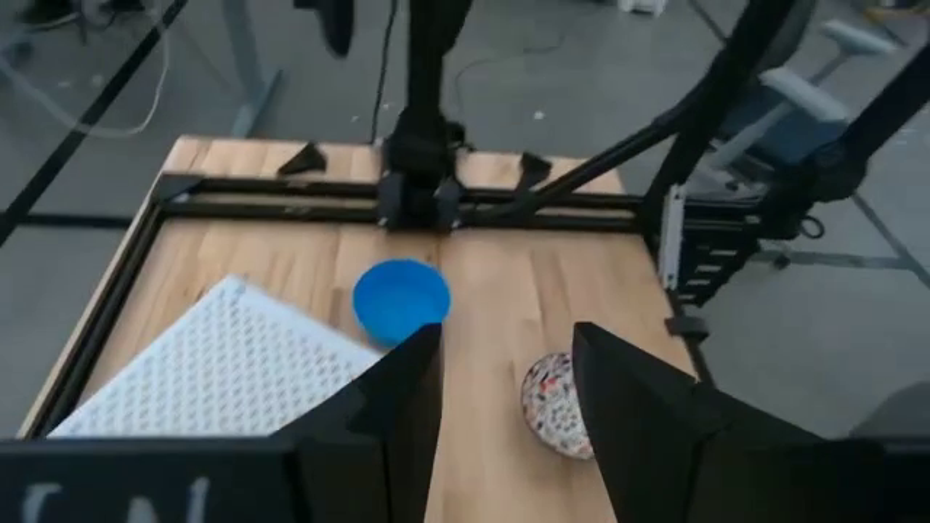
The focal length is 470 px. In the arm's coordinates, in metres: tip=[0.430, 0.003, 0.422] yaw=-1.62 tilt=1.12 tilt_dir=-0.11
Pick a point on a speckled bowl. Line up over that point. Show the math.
Speckled bowl: at (547, 391)
Where the gripper would land: below the picture
Offset right in the picture ~ 0.111 m
Offset up in the picture ~ 0.192 m
Picture right, in the arm's axes = (cos(yaw), sin(yaw)) = (cos(-1.62), sin(-1.62)) = (-0.049, -0.999)
Picture up, in the arm's axes = (-sin(yaw), cos(yaw)) = (0.999, -0.049)
Move = offset right * picture right + offset up * picture up = 0.111 * (-0.049, -0.999) + 0.192 * (0.999, -0.049) = (0.186, -0.120) m
Goal = tip + move = (0.430, 0.003) + (0.186, -0.120) = (0.616, -0.117) m
Length of the move = sqrt(0.186**2 + (-0.120)**2) = 0.221 m
Already lined up (within 0.02 m)? 0.221 >= 0.02, so no
